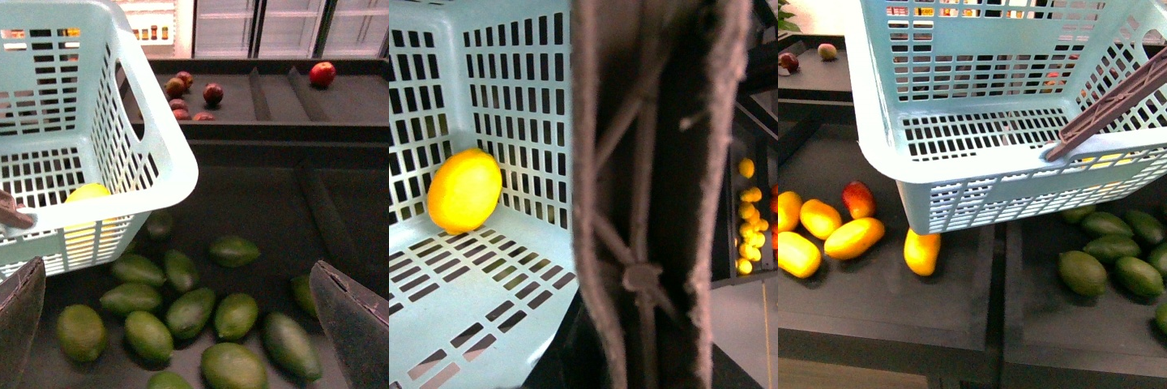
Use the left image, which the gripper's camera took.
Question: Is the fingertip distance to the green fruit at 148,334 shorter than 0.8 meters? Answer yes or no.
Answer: yes

